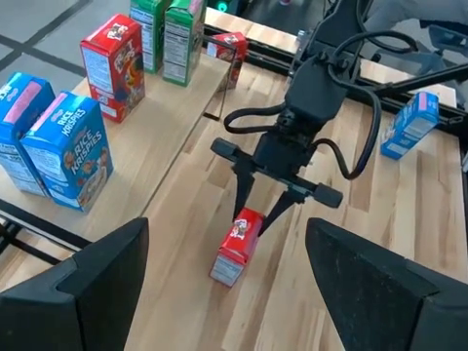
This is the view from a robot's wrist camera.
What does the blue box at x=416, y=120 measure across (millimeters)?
71 mm
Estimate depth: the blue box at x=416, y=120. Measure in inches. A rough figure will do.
23 in
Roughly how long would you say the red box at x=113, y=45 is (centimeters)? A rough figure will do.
13 cm
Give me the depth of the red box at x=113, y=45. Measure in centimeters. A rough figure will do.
37 cm
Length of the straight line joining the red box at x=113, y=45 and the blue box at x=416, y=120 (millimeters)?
556 mm
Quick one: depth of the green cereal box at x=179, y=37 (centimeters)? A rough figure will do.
44 cm
